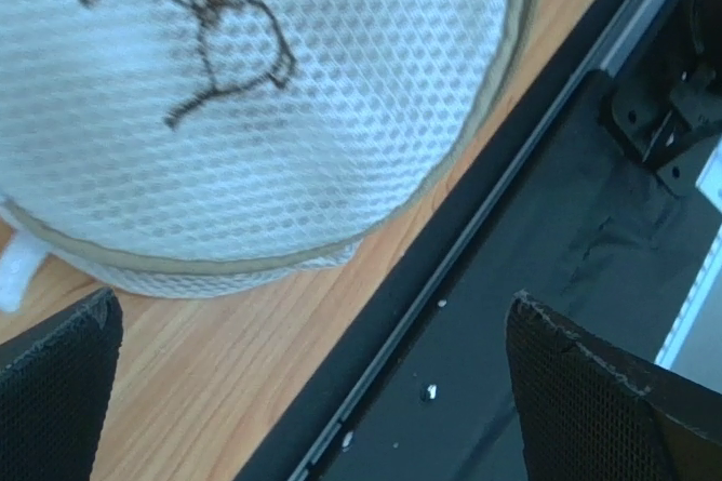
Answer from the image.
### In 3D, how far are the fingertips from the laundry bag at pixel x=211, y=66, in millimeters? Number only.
71

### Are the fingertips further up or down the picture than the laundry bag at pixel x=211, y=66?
down

